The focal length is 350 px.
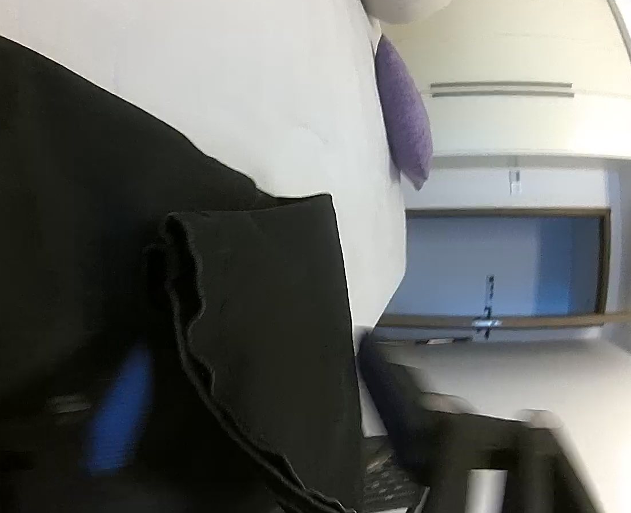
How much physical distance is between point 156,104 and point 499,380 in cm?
315.4

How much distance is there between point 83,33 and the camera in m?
0.122

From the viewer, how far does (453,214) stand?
287.2 centimetres

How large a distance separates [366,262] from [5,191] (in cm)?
66.4

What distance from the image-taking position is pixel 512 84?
210.5cm

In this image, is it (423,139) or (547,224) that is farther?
(547,224)

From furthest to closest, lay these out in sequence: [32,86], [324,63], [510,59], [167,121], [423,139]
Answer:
[510,59]
[423,139]
[324,63]
[167,121]
[32,86]

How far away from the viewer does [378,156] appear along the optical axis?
2.870 ft

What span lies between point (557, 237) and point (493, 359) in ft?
4.105

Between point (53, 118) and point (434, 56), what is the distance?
2722 millimetres

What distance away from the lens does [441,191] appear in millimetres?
2786

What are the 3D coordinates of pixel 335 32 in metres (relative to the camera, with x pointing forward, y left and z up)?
(0.563, -0.052, 0.411)

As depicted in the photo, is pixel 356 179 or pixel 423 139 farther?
pixel 423 139

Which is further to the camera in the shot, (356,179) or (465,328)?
(465,328)

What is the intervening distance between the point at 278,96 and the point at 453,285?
306.3cm

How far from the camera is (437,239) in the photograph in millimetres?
3021

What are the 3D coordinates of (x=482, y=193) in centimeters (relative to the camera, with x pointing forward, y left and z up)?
(272.7, -142.2, 50.4)

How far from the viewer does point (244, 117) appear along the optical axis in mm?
277

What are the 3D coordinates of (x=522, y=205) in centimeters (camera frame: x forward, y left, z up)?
(266.8, -181.2, 40.9)

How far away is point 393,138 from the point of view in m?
0.999

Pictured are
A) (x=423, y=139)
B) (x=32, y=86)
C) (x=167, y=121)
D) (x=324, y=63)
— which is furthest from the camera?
(x=423, y=139)

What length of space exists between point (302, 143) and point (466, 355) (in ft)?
9.835

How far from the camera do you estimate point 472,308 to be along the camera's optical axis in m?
3.093
